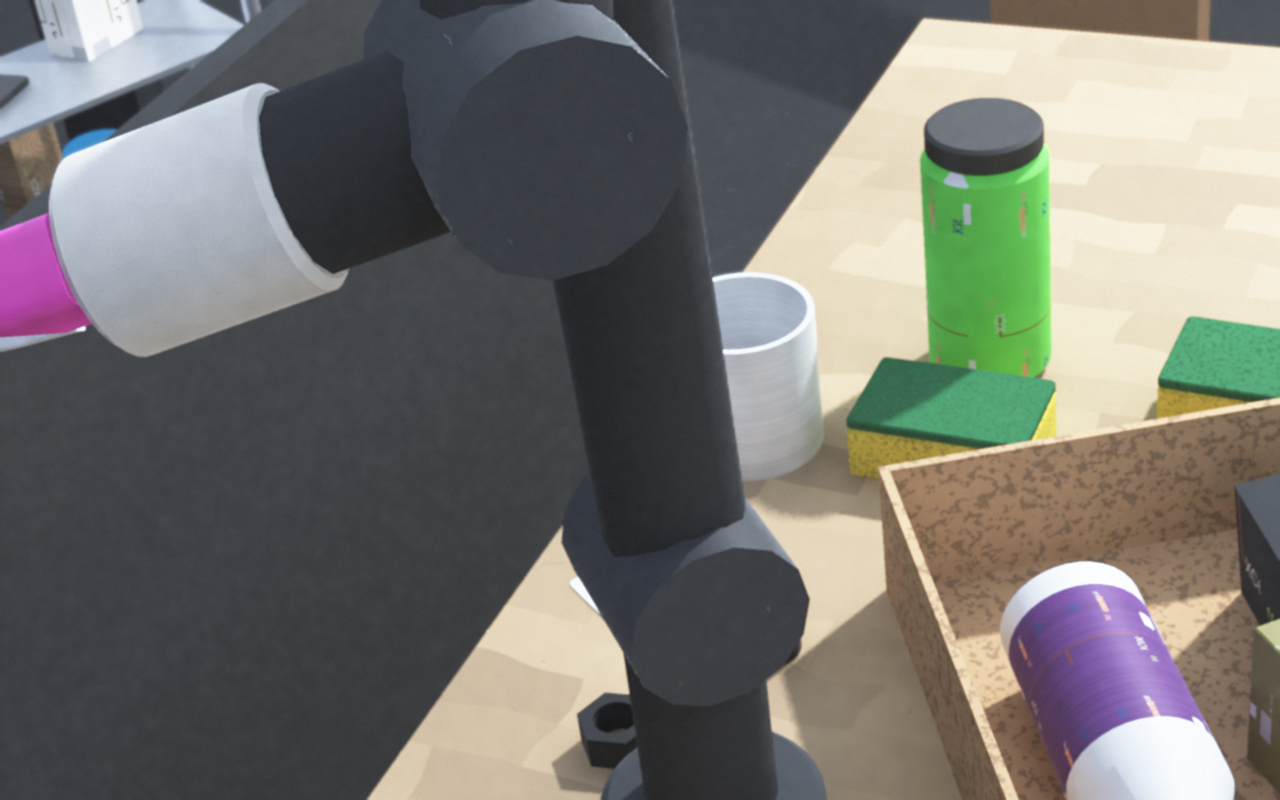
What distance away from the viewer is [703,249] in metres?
0.801

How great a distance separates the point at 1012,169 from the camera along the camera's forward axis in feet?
3.830

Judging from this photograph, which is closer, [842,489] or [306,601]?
[842,489]

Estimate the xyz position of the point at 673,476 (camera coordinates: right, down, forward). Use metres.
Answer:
(0.012, 0.028, 0.836)

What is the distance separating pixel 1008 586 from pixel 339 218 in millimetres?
543

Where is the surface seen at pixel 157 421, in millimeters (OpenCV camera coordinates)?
(-255, 11, 1200)

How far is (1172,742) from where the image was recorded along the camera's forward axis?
91.4cm

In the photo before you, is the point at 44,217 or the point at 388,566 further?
the point at 388,566

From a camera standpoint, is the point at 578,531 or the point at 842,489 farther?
the point at 842,489

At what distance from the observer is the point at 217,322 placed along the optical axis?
67.8 centimetres

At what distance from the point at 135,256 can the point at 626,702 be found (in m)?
0.449

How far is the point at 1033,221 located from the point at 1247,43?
7.562 feet

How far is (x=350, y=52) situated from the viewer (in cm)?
132.3

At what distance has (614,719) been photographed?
1.052 metres

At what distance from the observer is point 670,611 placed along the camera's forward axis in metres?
0.851

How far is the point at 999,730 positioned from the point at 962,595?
0.096 m

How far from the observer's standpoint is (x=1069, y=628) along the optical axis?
97.9 centimetres
